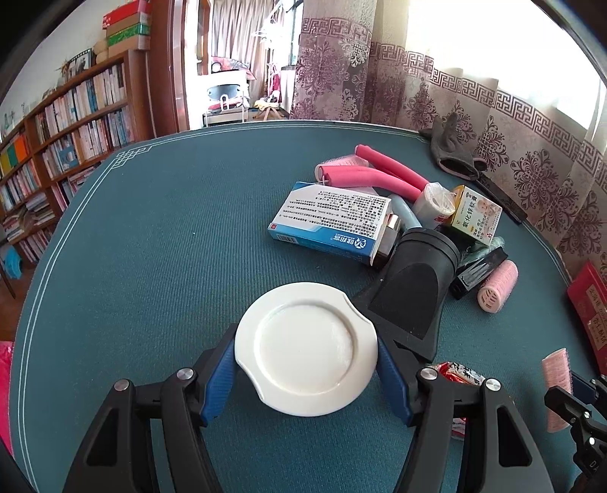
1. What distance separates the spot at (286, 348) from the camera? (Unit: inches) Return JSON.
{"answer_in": 4.0}
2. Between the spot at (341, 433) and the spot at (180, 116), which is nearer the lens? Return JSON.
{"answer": "spot at (341, 433)"}
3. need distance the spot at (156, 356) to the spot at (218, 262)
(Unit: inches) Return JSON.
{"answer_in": 3.4}
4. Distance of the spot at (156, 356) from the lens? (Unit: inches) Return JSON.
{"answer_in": 4.8}
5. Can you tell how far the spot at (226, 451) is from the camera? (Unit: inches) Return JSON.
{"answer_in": 3.6}
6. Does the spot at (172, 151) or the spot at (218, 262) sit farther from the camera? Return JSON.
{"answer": "spot at (172, 151)"}
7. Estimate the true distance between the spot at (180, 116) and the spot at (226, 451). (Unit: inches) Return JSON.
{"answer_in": 60.6}
